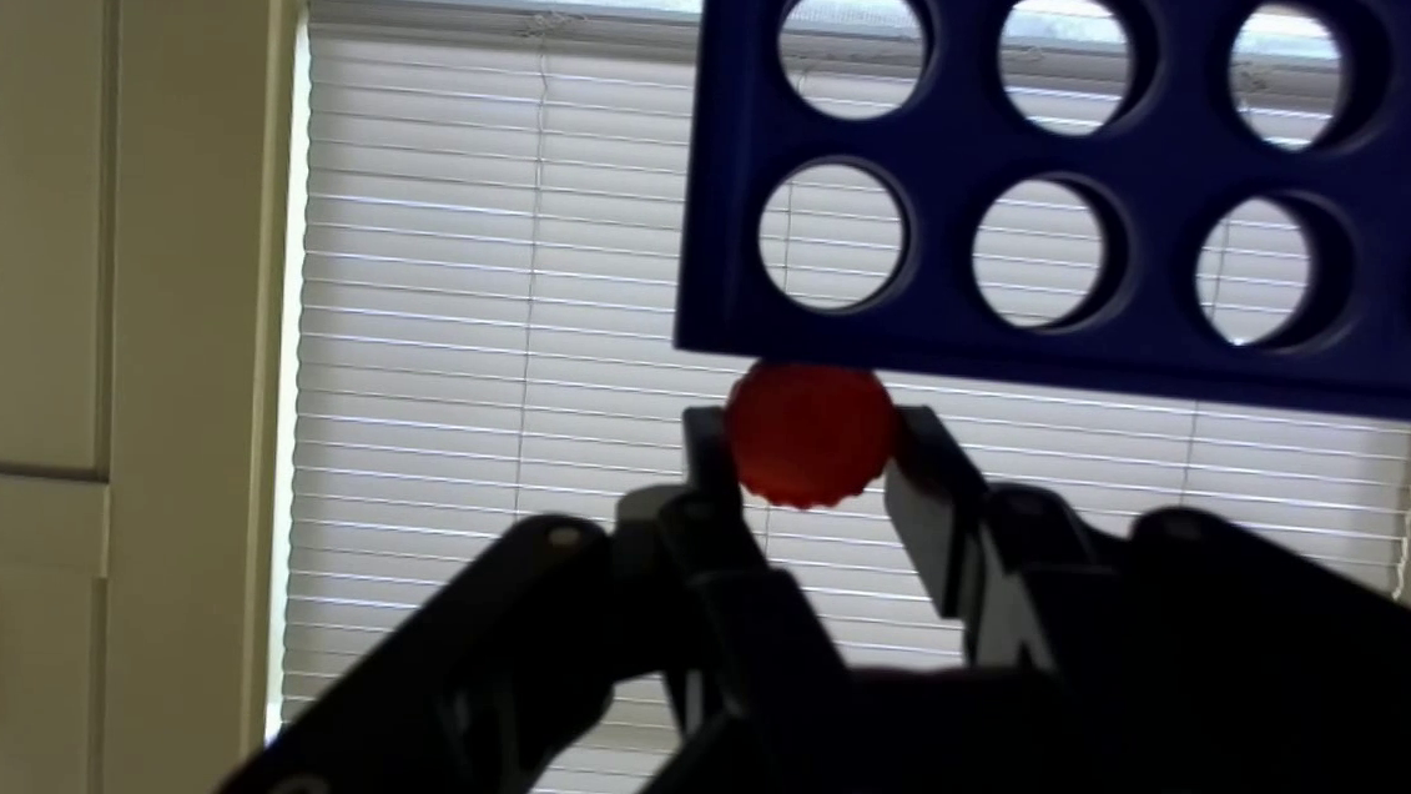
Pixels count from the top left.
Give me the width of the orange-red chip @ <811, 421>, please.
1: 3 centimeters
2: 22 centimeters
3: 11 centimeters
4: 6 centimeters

1

